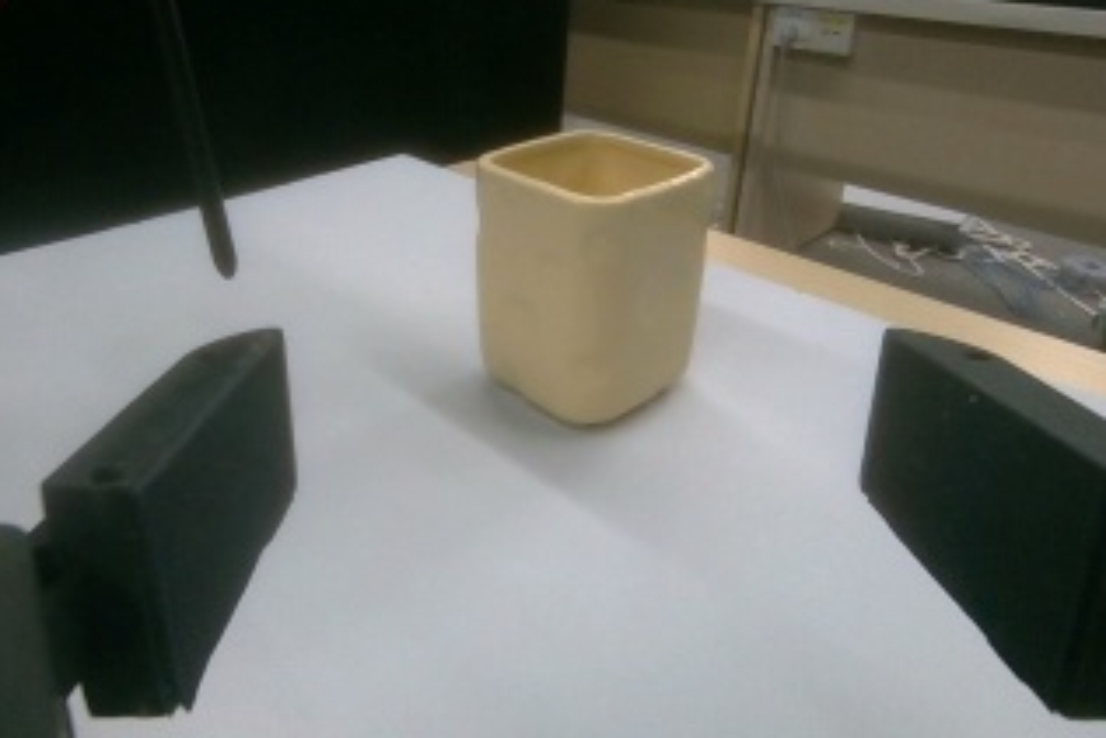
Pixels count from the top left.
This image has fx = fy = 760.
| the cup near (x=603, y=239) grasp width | 9.7 cm |
